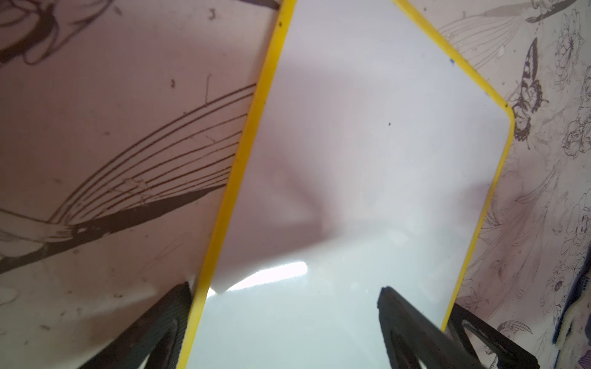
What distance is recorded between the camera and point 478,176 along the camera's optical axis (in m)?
0.165

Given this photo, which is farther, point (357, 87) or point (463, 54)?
point (463, 54)

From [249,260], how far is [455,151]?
158 mm

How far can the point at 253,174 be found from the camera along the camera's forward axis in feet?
0.318

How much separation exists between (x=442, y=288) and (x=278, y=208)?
16.6cm

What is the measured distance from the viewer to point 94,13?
6.9cm

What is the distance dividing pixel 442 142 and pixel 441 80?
0.037 meters

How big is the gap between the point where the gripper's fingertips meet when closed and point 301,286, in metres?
0.024

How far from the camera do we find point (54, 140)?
0.230 feet

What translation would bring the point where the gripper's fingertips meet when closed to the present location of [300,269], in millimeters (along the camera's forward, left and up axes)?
(20, -8, 4)

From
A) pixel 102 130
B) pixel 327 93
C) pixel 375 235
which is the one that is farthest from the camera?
pixel 375 235

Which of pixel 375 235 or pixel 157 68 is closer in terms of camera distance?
pixel 157 68

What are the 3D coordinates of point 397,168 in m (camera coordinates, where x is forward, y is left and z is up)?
(0.129, -0.069, 0.007)

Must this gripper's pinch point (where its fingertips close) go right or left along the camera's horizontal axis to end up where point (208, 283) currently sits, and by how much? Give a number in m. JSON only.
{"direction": "left", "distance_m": 0.036}

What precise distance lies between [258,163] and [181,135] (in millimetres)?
33

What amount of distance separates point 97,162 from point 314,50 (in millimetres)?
99

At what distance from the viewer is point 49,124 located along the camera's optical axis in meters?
0.069

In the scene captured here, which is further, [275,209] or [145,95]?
[275,209]

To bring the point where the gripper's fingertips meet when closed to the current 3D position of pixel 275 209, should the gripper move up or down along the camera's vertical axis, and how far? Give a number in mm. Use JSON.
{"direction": "up", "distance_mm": 37}

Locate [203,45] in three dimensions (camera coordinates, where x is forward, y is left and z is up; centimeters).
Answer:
(8.1, 3.2, 5.0)

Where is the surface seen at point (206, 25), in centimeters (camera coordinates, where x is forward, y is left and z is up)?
(8.1, 3.1, 5.7)

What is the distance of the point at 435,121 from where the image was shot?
135mm

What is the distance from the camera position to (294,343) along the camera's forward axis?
12.2 centimetres

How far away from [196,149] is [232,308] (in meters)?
0.075

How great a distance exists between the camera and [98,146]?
0.075 m

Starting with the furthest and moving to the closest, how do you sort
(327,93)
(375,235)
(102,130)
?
(375,235) → (327,93) → (102,130)

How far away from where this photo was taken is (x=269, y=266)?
0.354 feet
